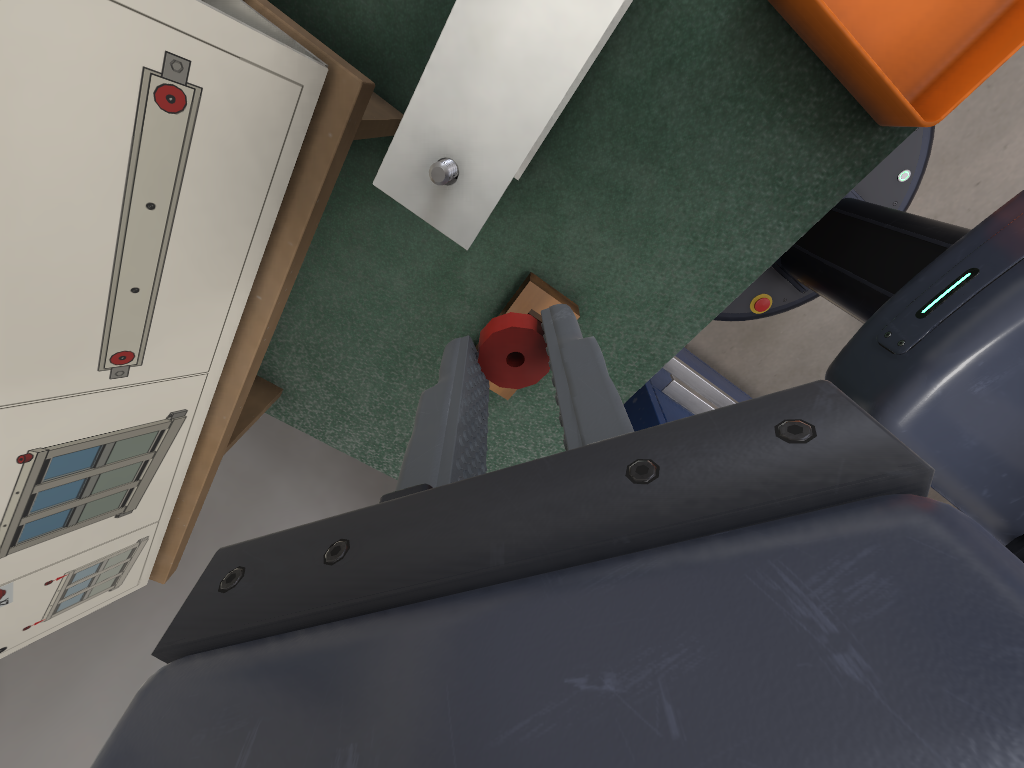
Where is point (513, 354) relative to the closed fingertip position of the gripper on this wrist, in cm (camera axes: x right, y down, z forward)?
(0.0, 0.3, 0.2)

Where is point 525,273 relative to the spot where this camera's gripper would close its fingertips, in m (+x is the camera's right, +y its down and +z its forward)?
(0.013, -0.095, 0.262)

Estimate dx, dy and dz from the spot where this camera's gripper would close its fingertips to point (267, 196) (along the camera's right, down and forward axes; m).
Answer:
(-0.101, -0.063, 0.018)

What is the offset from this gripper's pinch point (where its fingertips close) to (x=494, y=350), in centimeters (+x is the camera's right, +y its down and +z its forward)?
(-0.7, 0.3, -0.9)

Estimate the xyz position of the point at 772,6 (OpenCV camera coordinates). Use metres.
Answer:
(0.187, -0.271, 0.301)

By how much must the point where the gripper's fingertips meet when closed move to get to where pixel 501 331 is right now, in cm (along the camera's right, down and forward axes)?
(-0.4, -0.3, -1.4)

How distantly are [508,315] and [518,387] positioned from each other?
2.7cm

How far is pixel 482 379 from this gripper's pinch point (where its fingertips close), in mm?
19

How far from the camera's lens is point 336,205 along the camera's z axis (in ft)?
1.297

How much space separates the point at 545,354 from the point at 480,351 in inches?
0.90

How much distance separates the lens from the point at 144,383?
0.199 m

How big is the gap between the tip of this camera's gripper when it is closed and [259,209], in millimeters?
122

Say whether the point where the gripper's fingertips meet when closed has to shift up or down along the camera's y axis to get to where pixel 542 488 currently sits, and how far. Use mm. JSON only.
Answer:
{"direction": "down", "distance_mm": 30}

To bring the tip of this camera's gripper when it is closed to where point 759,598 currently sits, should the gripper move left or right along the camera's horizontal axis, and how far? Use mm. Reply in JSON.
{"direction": "right", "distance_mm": 24}

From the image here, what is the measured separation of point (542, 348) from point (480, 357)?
0.022m

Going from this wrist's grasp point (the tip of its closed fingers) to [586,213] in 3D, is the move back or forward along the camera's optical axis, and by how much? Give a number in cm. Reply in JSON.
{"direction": "forward", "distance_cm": 22.8}

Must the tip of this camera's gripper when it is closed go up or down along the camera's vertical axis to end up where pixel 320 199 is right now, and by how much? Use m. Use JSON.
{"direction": "up", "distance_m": 0.068}

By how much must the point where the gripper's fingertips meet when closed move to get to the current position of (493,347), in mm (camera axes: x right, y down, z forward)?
(-7, 2, -10)

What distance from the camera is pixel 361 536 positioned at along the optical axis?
7.0cm

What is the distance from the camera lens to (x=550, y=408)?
503 mm
